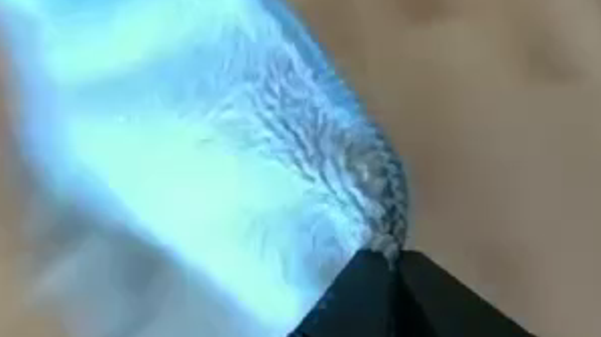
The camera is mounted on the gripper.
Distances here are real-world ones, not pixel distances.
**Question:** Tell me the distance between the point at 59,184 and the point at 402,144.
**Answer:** 202 millimetres

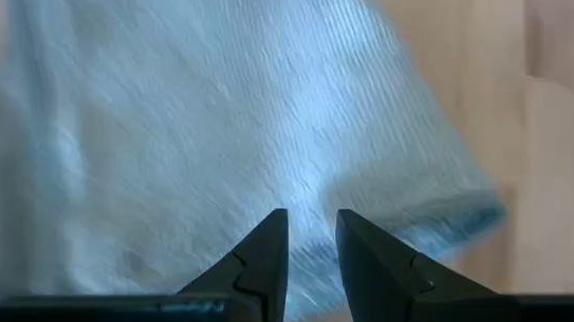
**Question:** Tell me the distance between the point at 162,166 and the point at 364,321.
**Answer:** 101 millimetres

